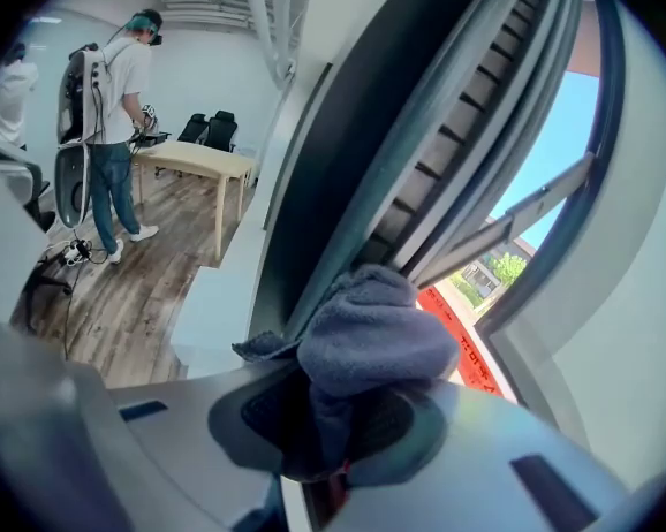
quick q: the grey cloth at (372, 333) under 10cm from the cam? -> Yes.
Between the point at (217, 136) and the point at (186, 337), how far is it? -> About 3463mm.
